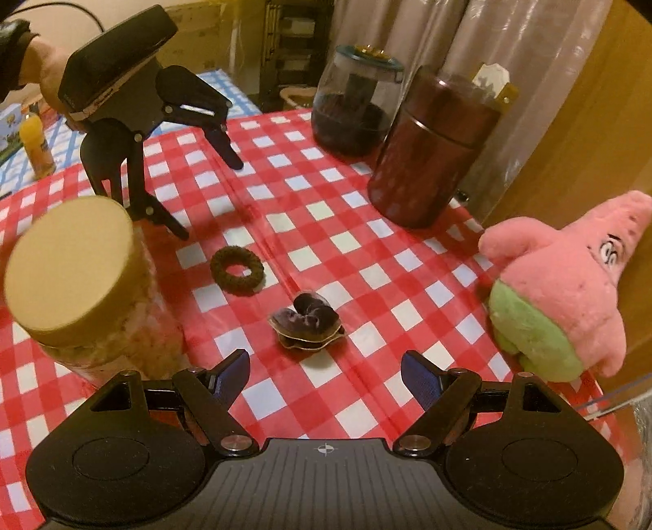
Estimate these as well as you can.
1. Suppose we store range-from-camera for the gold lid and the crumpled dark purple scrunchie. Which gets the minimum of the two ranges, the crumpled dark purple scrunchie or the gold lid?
the gold lid
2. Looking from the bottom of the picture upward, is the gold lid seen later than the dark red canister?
no
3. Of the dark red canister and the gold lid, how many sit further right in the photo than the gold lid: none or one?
one
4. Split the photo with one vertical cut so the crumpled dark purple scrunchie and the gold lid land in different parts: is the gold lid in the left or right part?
left
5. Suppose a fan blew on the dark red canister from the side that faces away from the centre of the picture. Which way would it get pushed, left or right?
left
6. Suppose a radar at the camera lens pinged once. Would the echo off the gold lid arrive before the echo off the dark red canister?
yes
